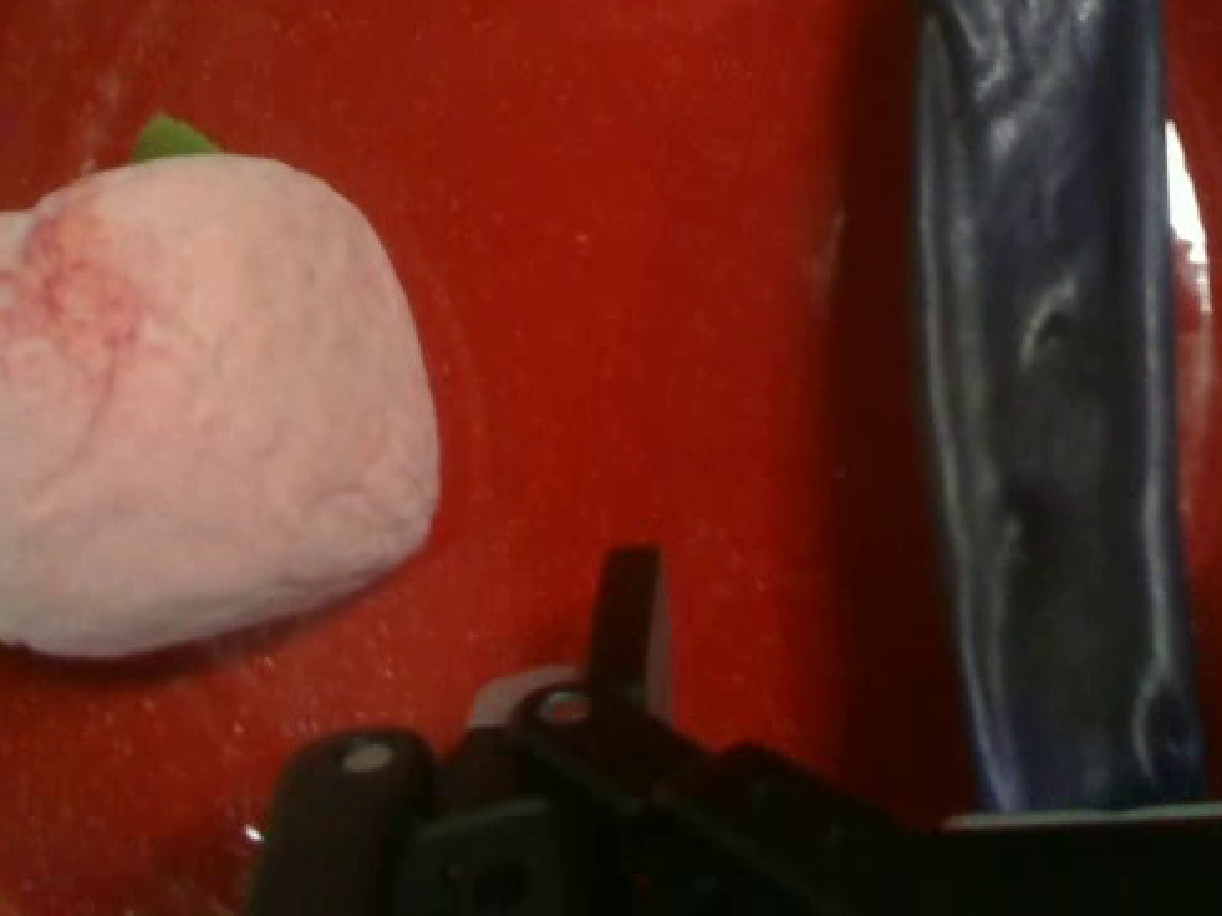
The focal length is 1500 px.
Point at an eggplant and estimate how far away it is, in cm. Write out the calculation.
Position in the image: (1041, 225)
Opposite edges: (917, 318), (1171, 303)
Span in pixels = √((1171 − 917)² + (318 − 303)²) = 254 px
Real span ≈ 3.3 cm
Depth = focal length × real span / span in pixels = 1500 × 3.3 / 254 = 19.5 cm
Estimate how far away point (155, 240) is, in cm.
17.5
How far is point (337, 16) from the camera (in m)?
0.24
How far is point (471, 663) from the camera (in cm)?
22.7
